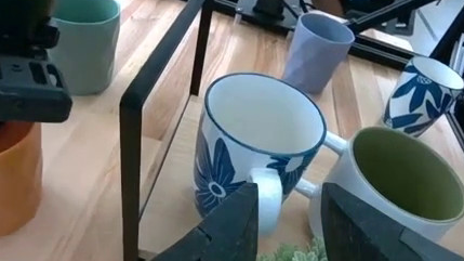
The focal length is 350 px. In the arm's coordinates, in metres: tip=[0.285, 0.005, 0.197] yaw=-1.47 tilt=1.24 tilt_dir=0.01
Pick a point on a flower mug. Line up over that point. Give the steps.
Flower mug: pixel (263, 128)
Where the gripper would land: below the picture
Gap right in the picture ≈ 0.010 m
Gap up in the picture ≈ 0.131 m
Picture right, in the arm's axes = (cos(yaw), sin(yaw)) = (cos(-1.47), sin(-1.47)) = (0.101, -0.995)
Picture up, in the arm's axes = (-sin(yaw), cos(yaw)) = (0.995, 0.101)
Move = gap right × picture right + gap up × picture up = 0.010 × (0.101, -0.995) + 0.131 × (0.995, 0.101) = (0.131, 0.003) m
Goal = tip + move = (0.285, 0.005) + (0.131, 0.003) = (0.416, 0.008) m
Distance to move = √(0.131² + 0.003²) = 0.131 m
Lined up before moving (within 0.02 m)? 0.131 ≥ 0.02, so no
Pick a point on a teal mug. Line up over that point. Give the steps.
Teal mug: pixel (84, 10)
Where the gripper would land: below the picture
Gap right in the picture ≈ -0.195 m
Gap up in the picture ≈ 0.337 m
Picture right, in the arm's axes = (cos(yaw), sin(yaw)) = (cos(-1.47), sin(-1.47)) = (0.101, -0.995)
Picture up, in the arm's axes = (-sin(yaw), cos(yaw)) = (0.995, 0.101)
Move = gap right × picture right + gap up × picture up = -0.195 × (0.101, -0.995) + 0.337 × (0.995, 0.101) = (0.316, 0.228) m
Goal = tip + move = (0.285, 0.005) + (0.316, 0.228) = (0.601, 0.233) m
Distance to move = √(0.316² + 0.228²) = 0.390 m
Lined up before moving (within 0.02 m)? 0.390 ≥ 0.02, so no
